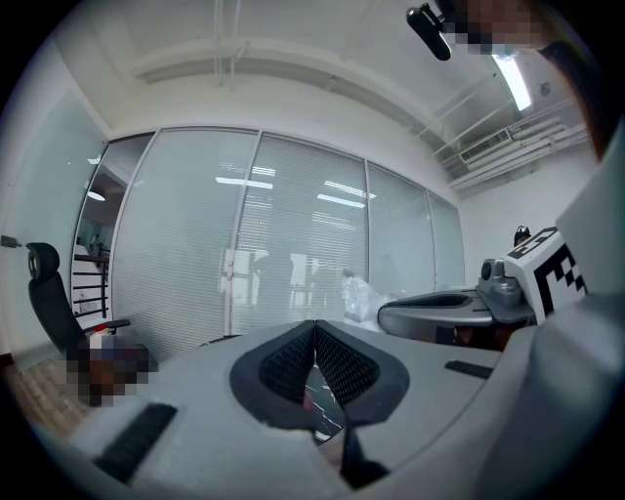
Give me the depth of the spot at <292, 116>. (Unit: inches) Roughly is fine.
Around 48in
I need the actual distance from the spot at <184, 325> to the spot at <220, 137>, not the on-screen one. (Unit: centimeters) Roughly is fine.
Around 153cm
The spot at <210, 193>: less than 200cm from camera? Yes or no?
Yes
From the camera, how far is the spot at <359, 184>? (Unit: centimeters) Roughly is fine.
Around 132cm
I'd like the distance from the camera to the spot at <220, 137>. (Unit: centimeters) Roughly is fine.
Around 98cm
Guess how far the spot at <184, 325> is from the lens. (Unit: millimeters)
Around 741mm
